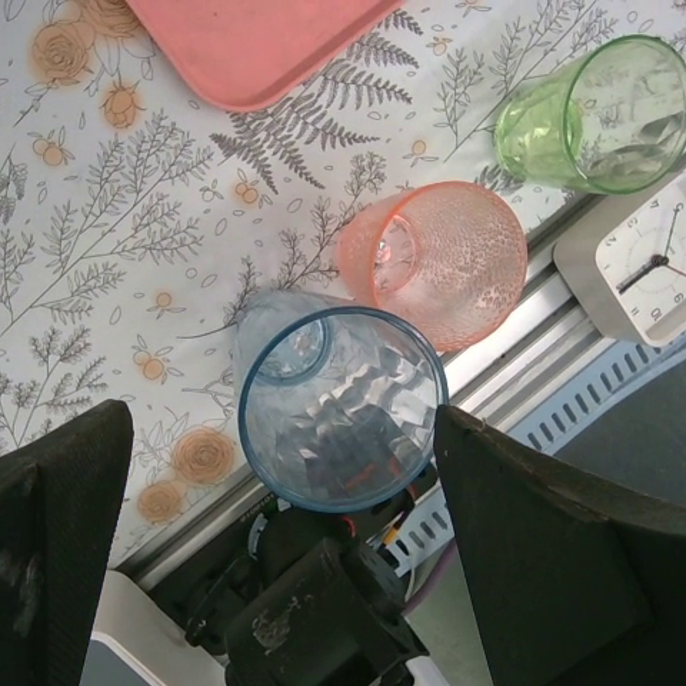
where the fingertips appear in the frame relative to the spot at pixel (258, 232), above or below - below
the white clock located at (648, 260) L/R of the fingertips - right
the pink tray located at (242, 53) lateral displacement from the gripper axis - left 2.3 cm
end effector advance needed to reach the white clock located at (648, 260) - 18.4 cm
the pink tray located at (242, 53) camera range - 30.4 cm
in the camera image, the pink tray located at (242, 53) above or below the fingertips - above
